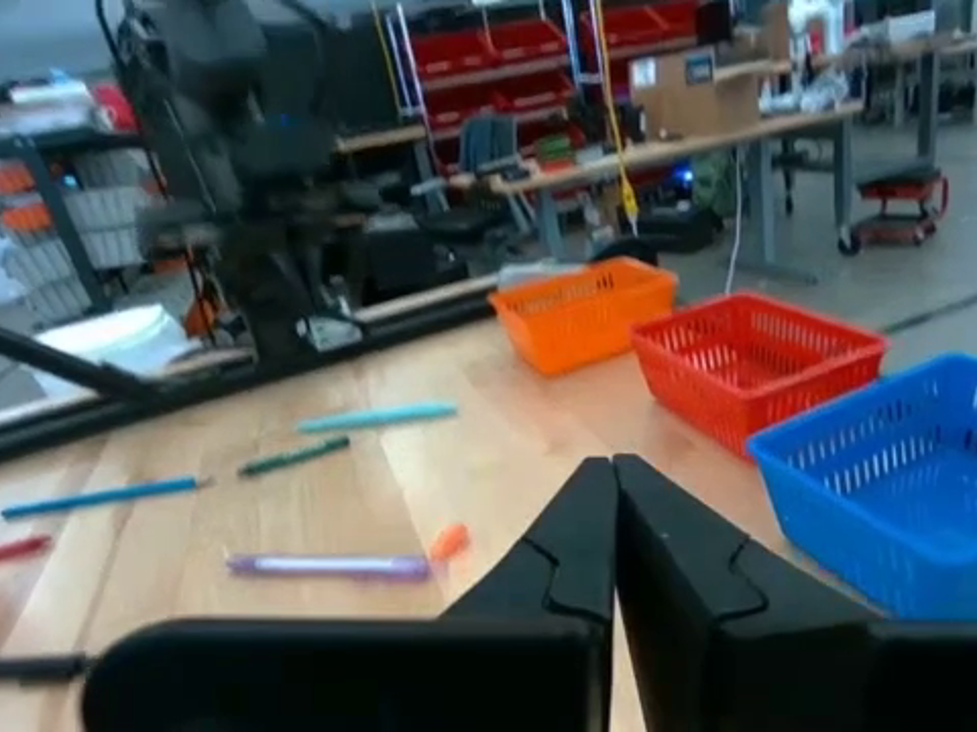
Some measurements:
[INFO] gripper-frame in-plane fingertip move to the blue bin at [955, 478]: Right by 21cm and down by 12cm
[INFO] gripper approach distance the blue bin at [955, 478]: 21cm
